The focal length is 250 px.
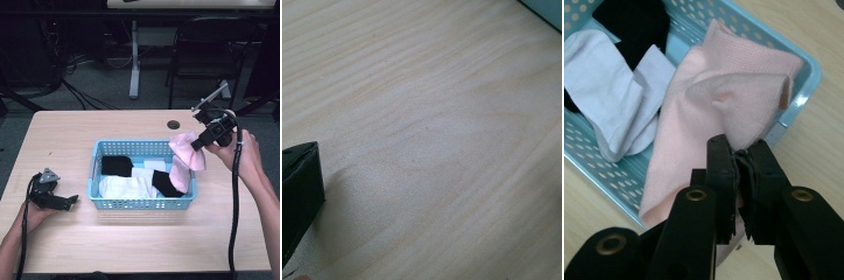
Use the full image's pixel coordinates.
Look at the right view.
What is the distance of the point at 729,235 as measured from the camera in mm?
82

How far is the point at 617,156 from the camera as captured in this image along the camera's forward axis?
28.4 centimetres

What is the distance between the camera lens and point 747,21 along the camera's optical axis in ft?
0.78

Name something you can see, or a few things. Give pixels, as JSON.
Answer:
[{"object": "pink sock", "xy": [722, 110]}]

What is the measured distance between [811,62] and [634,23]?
222 millimetres

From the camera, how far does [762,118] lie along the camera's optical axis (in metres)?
0.10

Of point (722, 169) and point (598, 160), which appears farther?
point (598, 160)

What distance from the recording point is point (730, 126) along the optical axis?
4.47 inches

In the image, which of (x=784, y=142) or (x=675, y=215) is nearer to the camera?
(x=675, y=215)

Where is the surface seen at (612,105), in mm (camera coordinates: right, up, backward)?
(-106, 40, -297)

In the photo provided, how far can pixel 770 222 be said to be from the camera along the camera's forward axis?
0.257 ft

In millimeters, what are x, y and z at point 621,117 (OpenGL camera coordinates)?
(-92, 25, -286)

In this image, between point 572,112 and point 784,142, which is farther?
point 572,112

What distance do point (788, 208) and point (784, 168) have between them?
240mm

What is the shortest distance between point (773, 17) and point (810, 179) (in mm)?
207

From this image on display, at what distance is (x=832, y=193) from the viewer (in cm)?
28.6

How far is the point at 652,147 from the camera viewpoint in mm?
308

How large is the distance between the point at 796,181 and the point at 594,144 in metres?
0.24
